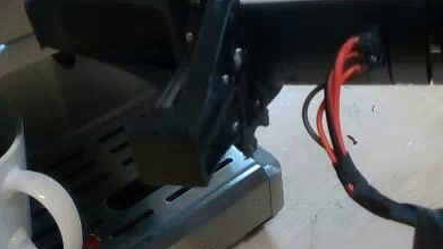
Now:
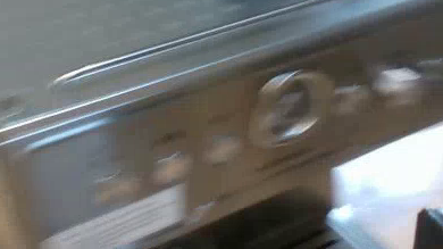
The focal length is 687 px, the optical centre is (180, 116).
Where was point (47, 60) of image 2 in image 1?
out of view
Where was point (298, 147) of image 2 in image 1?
out of view
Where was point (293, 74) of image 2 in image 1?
out of view
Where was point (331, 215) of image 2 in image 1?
hidden
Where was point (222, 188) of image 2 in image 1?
[23, 23]
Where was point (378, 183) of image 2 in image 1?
hidden
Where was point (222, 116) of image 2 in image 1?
out of view
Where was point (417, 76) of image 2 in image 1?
out of view
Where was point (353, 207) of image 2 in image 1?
hidden
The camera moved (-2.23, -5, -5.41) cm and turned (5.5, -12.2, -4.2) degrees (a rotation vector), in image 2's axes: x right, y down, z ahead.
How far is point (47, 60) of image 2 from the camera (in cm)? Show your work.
In image 1: out of view, so can't triangulate
Depth by eye ≈ 31.4 cm
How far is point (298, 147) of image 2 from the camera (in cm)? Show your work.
In image 1: out of view, so can't triangulate
Depth by eye ≈ 36.9 cm
